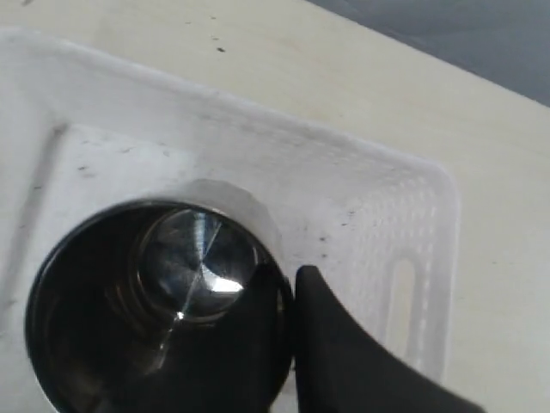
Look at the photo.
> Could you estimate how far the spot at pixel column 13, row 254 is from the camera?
Somewhere near 8.8 inches.
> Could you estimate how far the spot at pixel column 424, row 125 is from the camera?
Somewhere near 12.5 inches.
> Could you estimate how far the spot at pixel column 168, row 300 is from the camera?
Somewhere near 6.7 inches.
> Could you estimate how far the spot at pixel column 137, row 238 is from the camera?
Somewhere near 6.6 inches.
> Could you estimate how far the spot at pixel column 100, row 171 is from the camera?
Somewhere near 9.6 inches.
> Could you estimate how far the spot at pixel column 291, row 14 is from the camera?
Somewhere near 11.7 inches.
